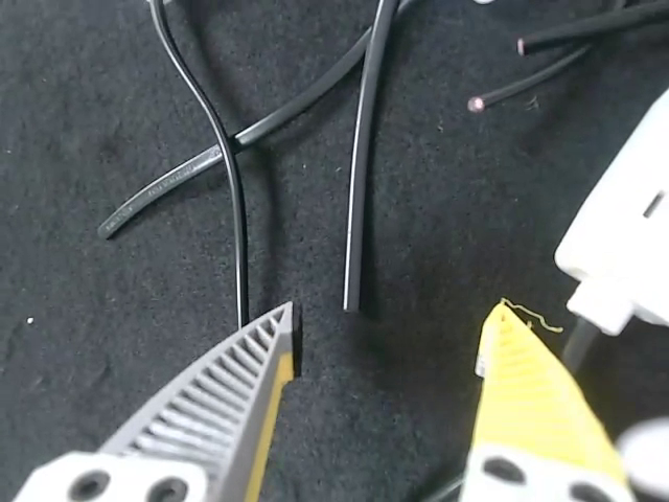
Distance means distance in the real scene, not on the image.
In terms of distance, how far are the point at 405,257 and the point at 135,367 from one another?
4.18 inches

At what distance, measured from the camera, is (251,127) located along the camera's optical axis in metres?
0.16

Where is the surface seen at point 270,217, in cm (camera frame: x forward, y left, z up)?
(15.8, 2.1, 1.2)

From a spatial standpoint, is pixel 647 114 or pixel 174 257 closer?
pixel 647 114

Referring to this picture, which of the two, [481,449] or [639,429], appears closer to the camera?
[481,449]

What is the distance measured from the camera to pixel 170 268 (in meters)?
0.17

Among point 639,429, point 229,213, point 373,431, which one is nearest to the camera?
point 639,429

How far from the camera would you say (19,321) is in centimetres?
19.2

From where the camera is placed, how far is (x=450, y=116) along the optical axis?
0.14 meters

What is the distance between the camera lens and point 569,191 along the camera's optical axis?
127 millimetres

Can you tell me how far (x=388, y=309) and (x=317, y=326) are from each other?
0.078ft

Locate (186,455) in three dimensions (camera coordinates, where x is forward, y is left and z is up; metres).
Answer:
(0.080, 0.025, -0.034)

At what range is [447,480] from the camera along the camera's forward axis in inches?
5.23

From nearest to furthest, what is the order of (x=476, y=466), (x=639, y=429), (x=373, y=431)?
(x=476, y=466) < (x=639, y=429) < (x=373, y=431)

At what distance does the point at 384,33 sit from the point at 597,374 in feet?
0.38

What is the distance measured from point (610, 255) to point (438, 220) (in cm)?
4.5

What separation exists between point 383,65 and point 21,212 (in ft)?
0.52

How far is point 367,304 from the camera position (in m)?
0.14

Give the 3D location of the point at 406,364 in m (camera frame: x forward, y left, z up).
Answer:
(0.139, -0.022, -0.033)

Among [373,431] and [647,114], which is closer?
[647,114]

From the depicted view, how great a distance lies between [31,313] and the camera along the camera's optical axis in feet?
0.62

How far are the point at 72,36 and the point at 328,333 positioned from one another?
16.2cm

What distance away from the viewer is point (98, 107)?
187 mm
